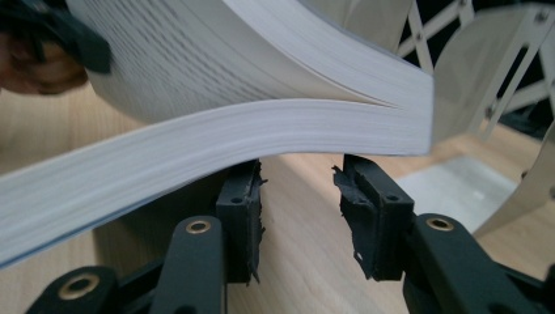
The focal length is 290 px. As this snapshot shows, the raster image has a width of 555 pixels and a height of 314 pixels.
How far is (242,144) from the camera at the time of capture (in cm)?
8.5

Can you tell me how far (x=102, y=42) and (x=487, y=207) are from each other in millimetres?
337

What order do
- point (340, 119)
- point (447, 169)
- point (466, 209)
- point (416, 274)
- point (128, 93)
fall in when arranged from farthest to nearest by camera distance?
point (447, 169) > point (466, 209) > point (128, 93) > point (340, 119) > point (416, 274)

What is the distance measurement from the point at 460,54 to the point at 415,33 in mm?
76

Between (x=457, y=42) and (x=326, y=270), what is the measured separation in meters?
0.277

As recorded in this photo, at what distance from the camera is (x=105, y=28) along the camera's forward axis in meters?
0.153

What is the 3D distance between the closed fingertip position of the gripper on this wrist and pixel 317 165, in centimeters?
19.9

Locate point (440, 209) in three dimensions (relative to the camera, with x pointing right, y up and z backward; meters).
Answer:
(0.152, -0.050, -0.263)

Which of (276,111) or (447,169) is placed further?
(447,169)

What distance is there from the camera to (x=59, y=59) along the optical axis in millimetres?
206

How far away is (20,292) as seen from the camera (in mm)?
189

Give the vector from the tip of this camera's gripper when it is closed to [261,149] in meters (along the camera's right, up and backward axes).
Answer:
(-0.014, 0.009, 0.025)

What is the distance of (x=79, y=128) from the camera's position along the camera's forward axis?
343 millimetres

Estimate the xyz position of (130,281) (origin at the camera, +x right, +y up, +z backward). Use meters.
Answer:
(-0.032, -0.027, -0.061)

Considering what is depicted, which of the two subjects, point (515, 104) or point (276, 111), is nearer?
point (276, 111)

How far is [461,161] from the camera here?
0.324 m

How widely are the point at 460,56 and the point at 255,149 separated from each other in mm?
317

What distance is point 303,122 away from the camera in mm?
88

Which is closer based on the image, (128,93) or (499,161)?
(128,93)

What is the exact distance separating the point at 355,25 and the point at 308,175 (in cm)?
19.1

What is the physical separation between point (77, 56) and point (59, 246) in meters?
0.144

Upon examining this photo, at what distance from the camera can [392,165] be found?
31.4cm

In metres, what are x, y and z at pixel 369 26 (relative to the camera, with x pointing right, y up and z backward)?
(0.113, 0.159, -0.346)

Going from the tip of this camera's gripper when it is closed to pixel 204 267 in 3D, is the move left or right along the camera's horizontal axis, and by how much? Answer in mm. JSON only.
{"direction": "left", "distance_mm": 23}

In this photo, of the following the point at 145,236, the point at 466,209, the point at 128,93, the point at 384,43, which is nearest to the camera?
the point at 128,93

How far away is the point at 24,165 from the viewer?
0.286 metres

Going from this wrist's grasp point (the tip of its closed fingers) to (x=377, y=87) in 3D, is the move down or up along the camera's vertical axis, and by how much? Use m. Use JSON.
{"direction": "up", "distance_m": 0.031}
